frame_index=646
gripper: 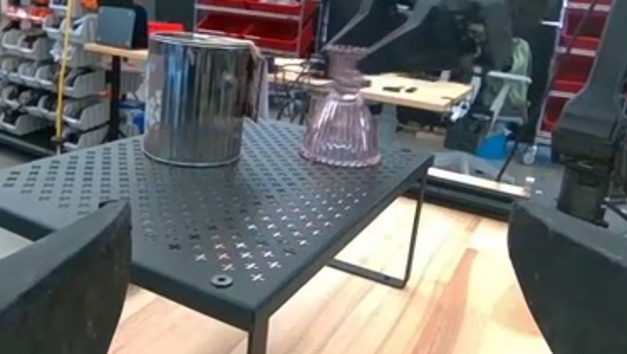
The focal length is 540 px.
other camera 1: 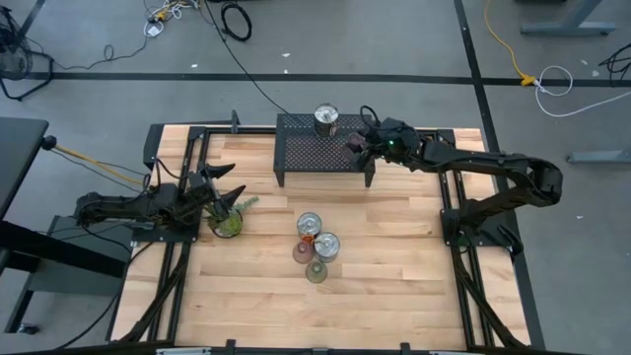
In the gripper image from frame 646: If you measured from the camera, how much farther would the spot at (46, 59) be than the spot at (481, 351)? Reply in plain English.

Measured from the camera, the spot at (46, 59) sits behind the spot at (481, 351) by 2.420 m.

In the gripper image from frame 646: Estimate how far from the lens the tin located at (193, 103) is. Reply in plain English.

Relative to the camera, the tin located at (193, 103) sits at a depth of 0.380 m.

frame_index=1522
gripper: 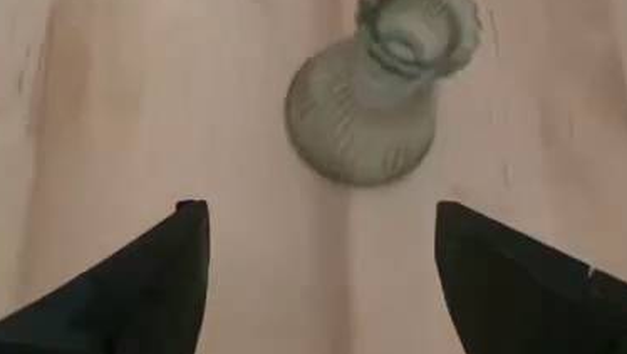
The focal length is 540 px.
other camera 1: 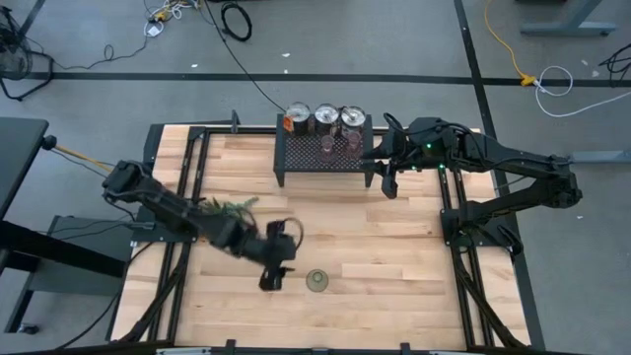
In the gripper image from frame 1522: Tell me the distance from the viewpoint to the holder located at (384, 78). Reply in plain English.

The picture puts the holder located at (384, 78) at a depth of 0.179 m.

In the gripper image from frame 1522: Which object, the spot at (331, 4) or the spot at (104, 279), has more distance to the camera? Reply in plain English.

Between the spot at (331, 4) and the spot at (104, 279), the object deeper in the scene is the spot at (331, 4).

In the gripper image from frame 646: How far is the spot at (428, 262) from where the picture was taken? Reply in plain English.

As far as I can tell, the spot at (428, 262) is 0.612 m from the camera.

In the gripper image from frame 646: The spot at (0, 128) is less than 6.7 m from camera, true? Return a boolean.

true

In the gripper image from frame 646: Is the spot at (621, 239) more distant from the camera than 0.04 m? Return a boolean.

true

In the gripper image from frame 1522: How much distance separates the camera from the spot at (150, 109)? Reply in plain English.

The distance between the lens and the spot at (150, 109) is 0.248 m.

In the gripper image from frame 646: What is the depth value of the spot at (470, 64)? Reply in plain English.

The spot at (470, 64) sits 0.431 m from the camera.

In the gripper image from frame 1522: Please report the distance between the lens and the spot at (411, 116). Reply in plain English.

The range from the camera to the spot at (411, 116) is 0.224 m.

